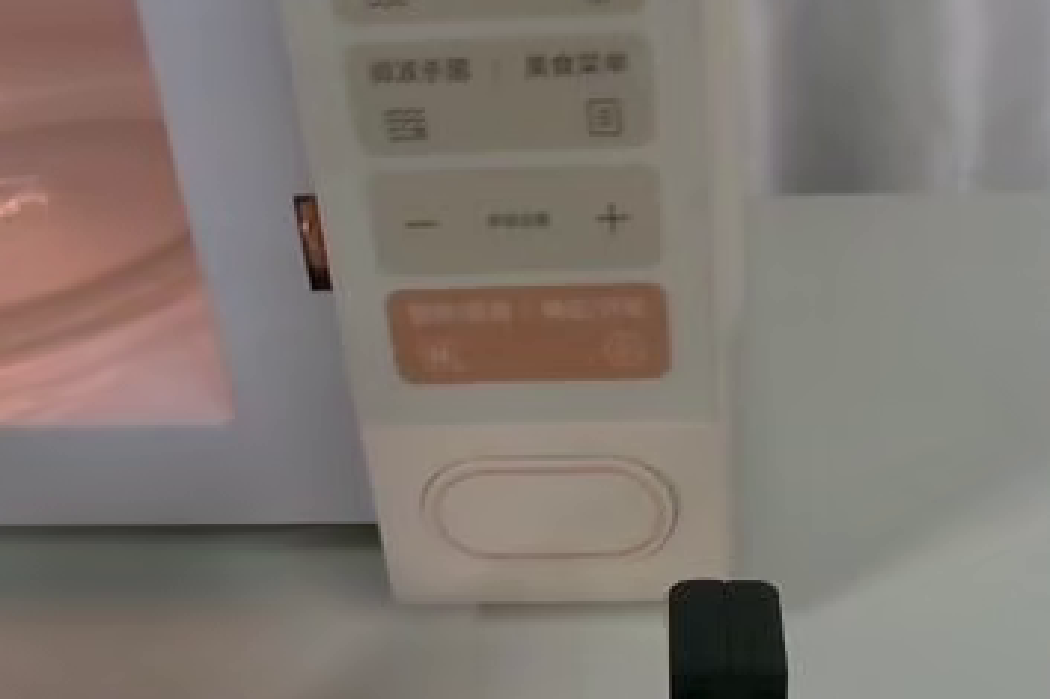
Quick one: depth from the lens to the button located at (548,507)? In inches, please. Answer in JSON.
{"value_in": 10.4}
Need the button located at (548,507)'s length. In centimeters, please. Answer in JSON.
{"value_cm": 5.8}
